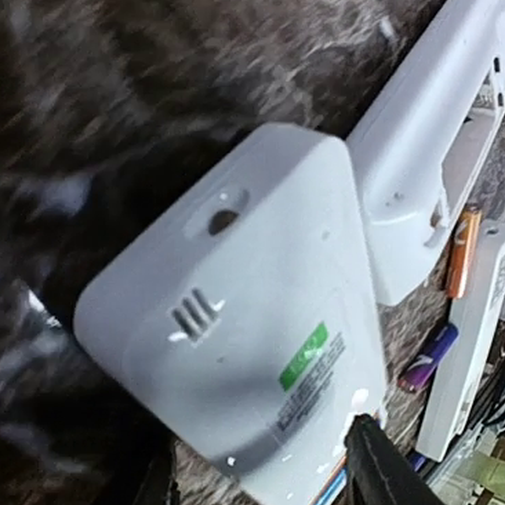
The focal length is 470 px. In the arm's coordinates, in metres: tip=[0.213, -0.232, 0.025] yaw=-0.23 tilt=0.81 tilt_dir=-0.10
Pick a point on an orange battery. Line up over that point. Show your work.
Orange battery: pixel (454, 269)
Spot straight below the gripper: (262, 439)
Gap right in the picture ≈ 0.133 m
Gap up in the picture ≈ -0.017 m (measured parallel to the ground, though from here the point appears above the landing spot)
Picture right, in the arm's axes = (cos(yaw), sin(yaw)) = (cos(-0.23), sin(-0.23)) = (0.974, -0.228)
Picture up, in the arm's axes = (-sin(yaw), cos(yaw)) = (0.228, 0.974)
Move = gap right × picture right + gap up × picture up = 0.133 × (0.974, -0.228) + (-0.017) × (0.228, 0.974) = (0.126, -0.047) m
Goal = tip + move = (0.213, -0.232) + (0.126, -0.047) = (0.339, -0.279) m
Distance to move = √(0.126² + (-0.047)²) = 0.134 m
Lined up already (within 0.02 m)? 0.134 ≥ 0.02, so no
